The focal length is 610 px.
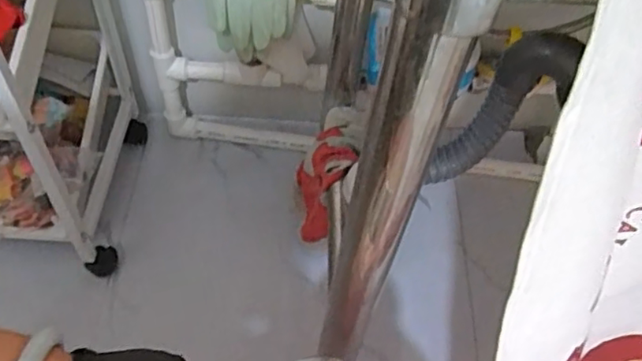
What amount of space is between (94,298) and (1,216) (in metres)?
0.157

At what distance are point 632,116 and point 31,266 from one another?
2.391ft

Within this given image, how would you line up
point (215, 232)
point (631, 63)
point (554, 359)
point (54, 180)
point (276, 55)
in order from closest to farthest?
point (631, 63)
point (554, 359)
point (54, 180)
point (276, 55)
point (215, 232)

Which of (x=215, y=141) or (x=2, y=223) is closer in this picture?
(x=2, y=223)

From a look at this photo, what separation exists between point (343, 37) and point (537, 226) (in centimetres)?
44.8

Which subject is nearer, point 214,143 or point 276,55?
point 276,55

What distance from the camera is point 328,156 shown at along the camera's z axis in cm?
70.7

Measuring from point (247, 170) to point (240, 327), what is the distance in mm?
241

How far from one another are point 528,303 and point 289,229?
52.0 cm

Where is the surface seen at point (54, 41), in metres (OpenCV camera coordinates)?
(-0.360, -0.188, 0.818)

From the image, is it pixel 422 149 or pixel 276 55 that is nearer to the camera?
pixel 422 149

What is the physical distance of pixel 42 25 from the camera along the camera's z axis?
74.6cm

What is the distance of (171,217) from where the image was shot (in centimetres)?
86.8

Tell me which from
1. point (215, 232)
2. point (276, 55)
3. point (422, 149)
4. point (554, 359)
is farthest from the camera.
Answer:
point (215, 232)

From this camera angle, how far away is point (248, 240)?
846 millimetres

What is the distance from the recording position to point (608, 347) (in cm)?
61.6

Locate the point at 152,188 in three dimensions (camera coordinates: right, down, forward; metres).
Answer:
(-0.246, 0.012, 0.887)

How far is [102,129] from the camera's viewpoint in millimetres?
843

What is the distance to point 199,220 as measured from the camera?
0.868 meters

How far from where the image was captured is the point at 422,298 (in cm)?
79.4

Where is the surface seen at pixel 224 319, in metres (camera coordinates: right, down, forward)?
(-0.126, 0.181, 0.788)

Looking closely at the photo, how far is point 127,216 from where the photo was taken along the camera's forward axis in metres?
0.858

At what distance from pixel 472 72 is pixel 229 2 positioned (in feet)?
1.091
